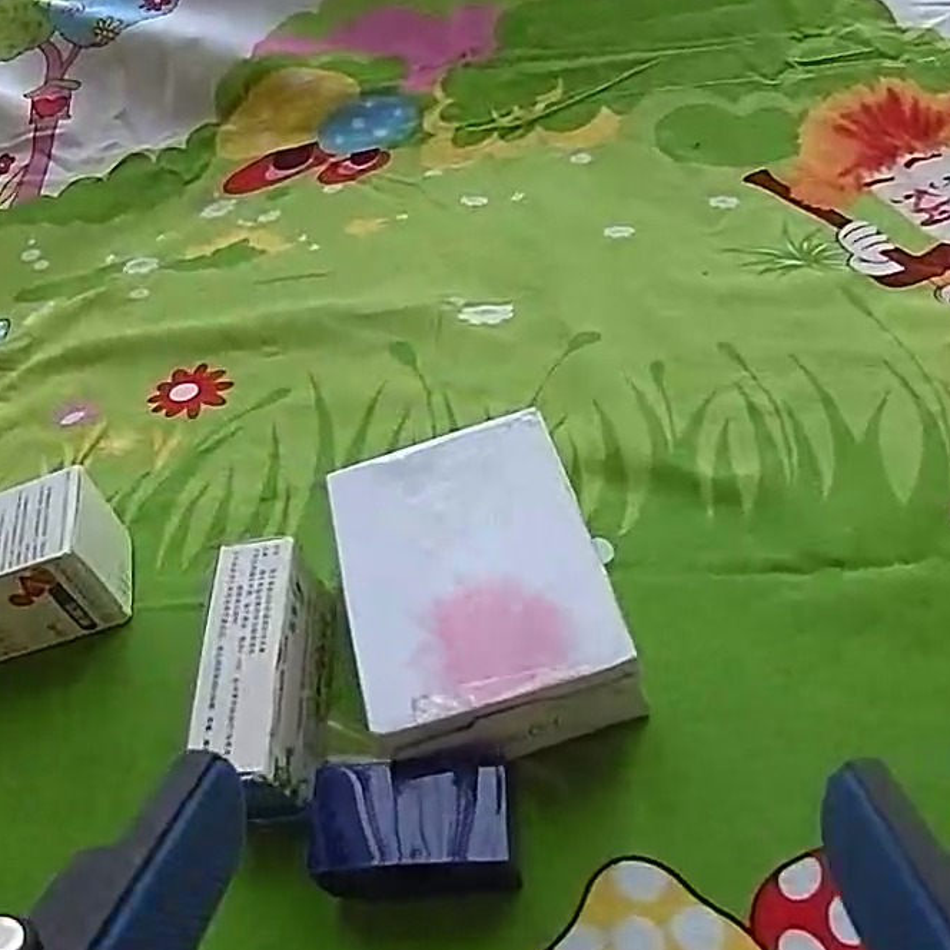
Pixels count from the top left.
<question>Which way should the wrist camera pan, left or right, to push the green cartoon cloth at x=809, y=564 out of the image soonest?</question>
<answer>Left.</answer>
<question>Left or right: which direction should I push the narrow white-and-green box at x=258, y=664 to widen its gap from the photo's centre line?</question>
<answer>Left.</answer>
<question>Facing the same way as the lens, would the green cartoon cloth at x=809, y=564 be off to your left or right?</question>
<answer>Right.</answer>
